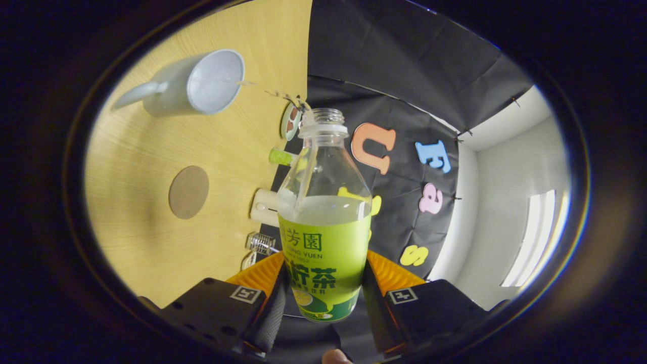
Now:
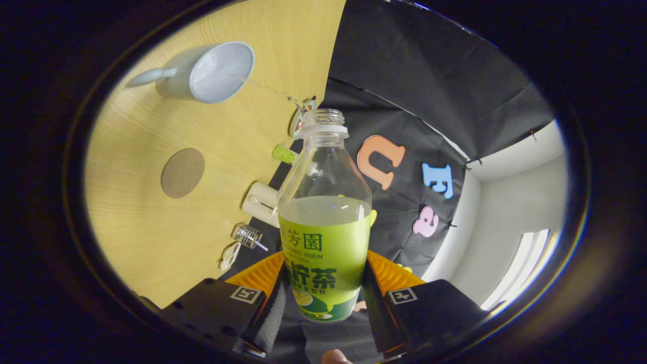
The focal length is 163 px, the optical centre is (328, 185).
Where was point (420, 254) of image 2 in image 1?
[432, 232]
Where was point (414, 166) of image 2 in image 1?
[407, 146]
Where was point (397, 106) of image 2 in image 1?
[379, 92]
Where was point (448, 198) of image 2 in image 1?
[447, 172]
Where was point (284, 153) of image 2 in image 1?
[280, 156]
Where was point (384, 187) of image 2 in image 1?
[383, 171]
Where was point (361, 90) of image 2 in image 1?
[342, 83]
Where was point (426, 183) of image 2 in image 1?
[423, 161]
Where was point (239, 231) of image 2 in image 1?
[252, 241]
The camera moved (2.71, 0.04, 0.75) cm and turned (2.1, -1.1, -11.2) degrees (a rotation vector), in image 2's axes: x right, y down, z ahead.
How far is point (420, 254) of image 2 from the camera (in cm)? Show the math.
Same point in image 1: (432, 232)
Lens distortion: too large to triangulate
Depth by eye ≈ 98.1 cm
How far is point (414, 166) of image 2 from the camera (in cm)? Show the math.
Same point in image 1: (407, 146)
Lens distortion: too large to triangulate
Depth by eye ≈ 100.9 cm
